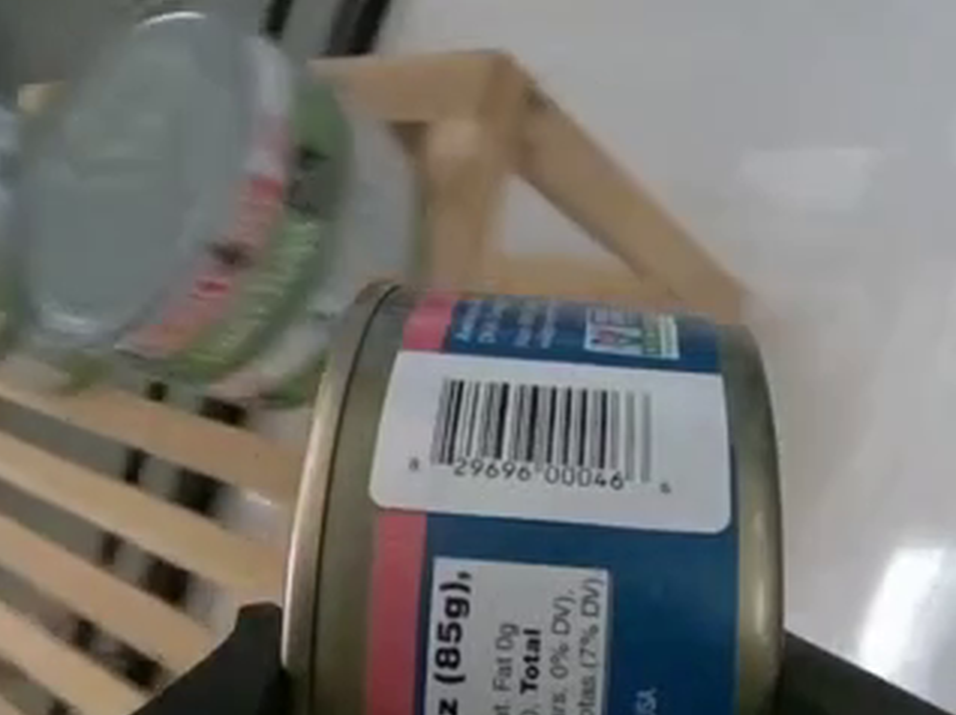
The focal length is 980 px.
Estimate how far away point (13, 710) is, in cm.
32.0
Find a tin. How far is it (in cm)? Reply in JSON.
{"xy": [536, 632], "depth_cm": 8.3}
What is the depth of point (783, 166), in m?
0.363
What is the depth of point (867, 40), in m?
0.350
